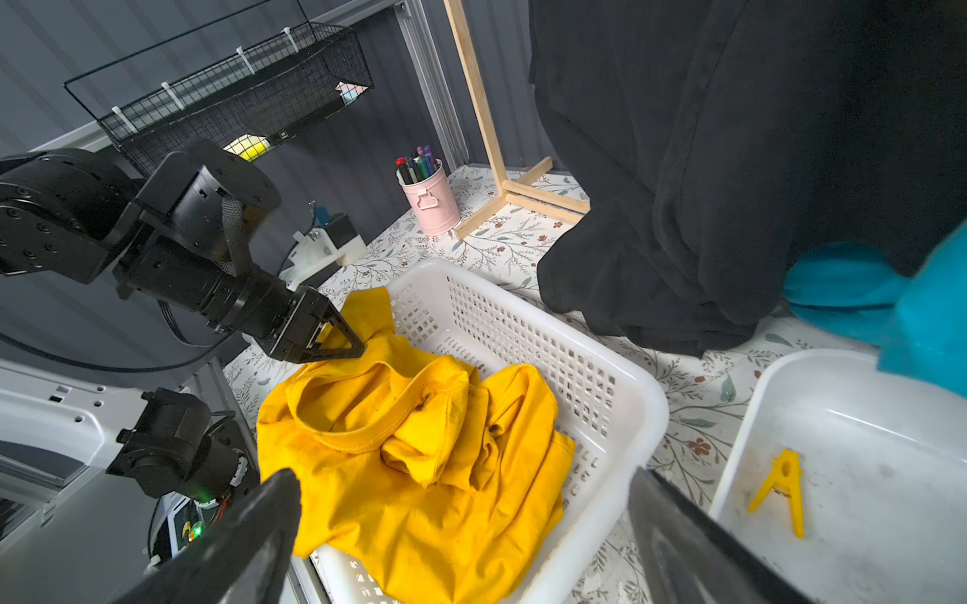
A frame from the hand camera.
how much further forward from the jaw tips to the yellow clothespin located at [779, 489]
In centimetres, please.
11.2
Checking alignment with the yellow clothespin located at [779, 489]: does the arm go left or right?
right
